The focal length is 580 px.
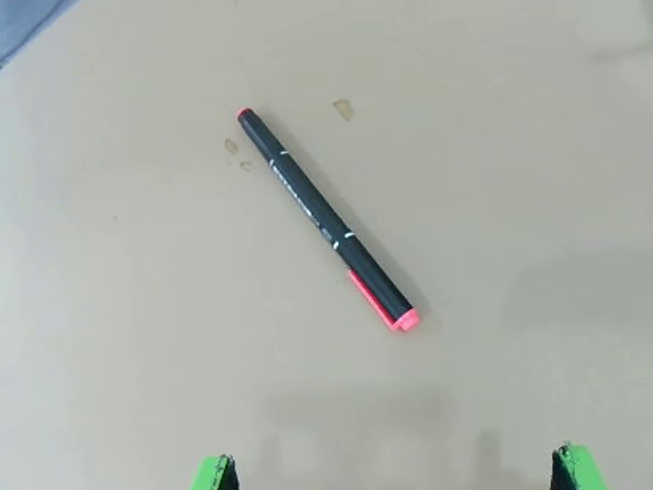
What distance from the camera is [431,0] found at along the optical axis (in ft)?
0.913

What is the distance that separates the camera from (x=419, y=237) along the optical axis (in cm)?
25.2

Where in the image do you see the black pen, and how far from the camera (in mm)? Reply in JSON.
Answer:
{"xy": [326, 222], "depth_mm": 255}

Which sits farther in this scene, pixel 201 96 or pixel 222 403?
pixel 201 96

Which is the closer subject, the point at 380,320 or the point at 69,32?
the point at 380,320

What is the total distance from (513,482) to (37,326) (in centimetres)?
25.5

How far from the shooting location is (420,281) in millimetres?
248

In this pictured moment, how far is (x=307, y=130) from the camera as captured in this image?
277 millimetres

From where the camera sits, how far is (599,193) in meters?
0.238

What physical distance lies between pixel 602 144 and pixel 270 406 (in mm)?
193

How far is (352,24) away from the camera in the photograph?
285 millimetres

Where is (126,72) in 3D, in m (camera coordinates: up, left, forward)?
(0.101, 0.115, 0.312)

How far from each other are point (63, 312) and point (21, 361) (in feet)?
0.133

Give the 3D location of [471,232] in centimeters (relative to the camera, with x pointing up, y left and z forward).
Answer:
(0.6, -6.3, 24.7)

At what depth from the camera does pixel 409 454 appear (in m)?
0.233

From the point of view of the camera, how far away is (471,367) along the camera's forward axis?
0.235m

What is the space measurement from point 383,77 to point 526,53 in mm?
70
